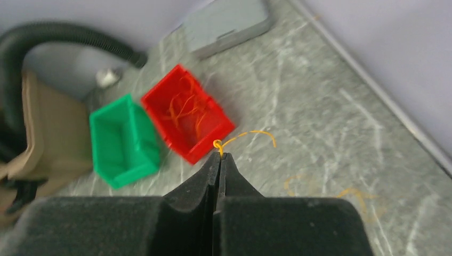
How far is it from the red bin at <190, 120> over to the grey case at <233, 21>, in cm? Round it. 24 centimetres
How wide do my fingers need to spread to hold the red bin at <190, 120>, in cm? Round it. 12 centimetres
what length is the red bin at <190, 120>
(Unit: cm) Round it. 18 centimetres
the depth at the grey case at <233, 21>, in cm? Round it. 52 centimetres
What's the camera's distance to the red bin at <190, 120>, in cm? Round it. 51 centimetres
